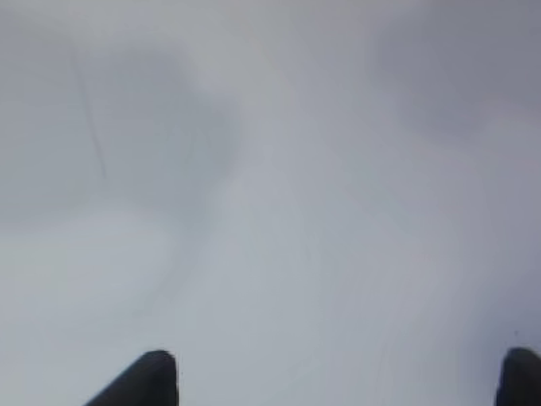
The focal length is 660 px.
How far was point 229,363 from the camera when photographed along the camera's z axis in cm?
27.1

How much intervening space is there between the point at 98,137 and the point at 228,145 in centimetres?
4.9

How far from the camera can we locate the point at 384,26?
0.262m

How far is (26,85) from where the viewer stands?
258mm

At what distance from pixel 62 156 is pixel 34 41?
0.142 ft

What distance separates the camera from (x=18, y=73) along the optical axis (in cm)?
25.7

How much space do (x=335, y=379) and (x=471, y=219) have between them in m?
0.088

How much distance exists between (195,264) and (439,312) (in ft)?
0.340

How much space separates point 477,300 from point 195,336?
11.8 cm

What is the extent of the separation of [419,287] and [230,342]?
8.1 centimetres

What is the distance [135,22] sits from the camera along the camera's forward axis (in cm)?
25.8

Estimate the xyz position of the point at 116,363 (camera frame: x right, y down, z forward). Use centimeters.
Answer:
(-6.1, 6.4, 26.9)

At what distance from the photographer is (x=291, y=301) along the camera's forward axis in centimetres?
27.0

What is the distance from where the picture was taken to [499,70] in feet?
0.874

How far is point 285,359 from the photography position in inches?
10.72

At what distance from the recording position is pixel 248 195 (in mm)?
265

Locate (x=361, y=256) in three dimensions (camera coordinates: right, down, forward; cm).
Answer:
(3.7, 2.2, 27.0)

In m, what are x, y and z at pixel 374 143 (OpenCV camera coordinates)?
(0.042, -0.024, 0.266)
